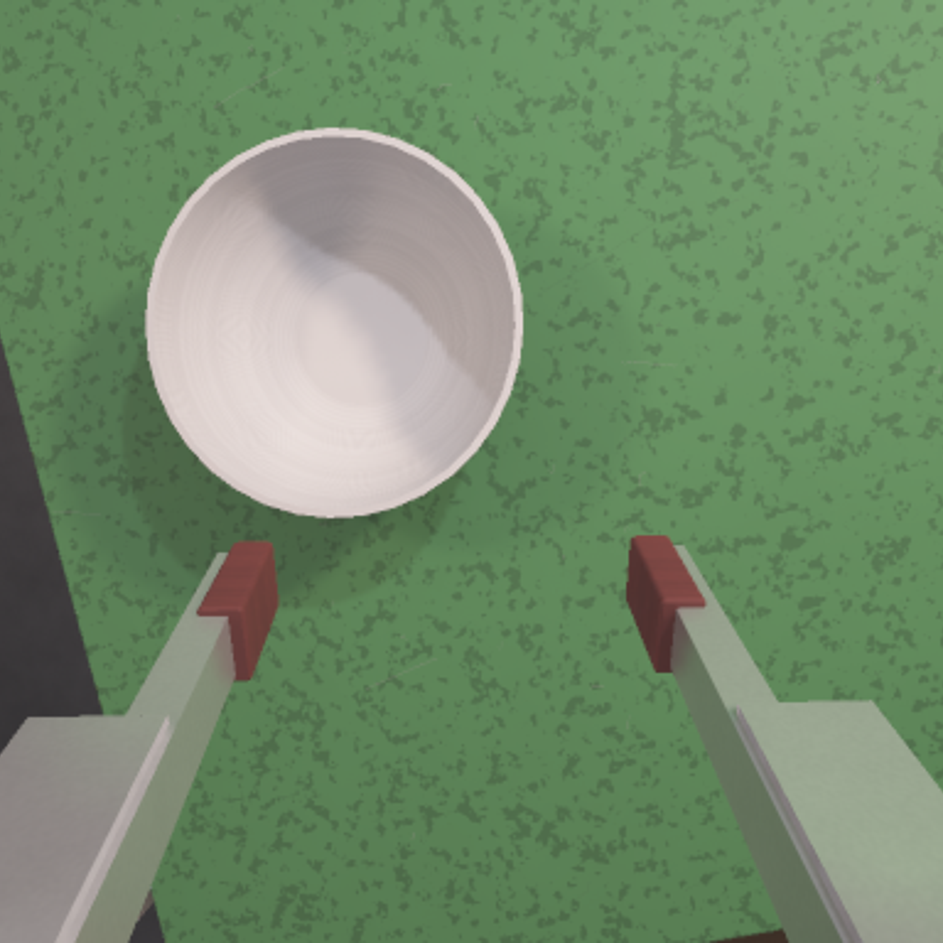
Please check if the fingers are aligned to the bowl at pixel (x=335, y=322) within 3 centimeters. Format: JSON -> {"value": false}
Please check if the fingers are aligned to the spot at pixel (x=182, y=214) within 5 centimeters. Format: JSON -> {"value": false}
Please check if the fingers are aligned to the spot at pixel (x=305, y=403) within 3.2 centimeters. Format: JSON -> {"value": false}
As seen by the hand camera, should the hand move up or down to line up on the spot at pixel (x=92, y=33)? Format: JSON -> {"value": "up"}
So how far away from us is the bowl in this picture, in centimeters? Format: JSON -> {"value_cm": 35.8}
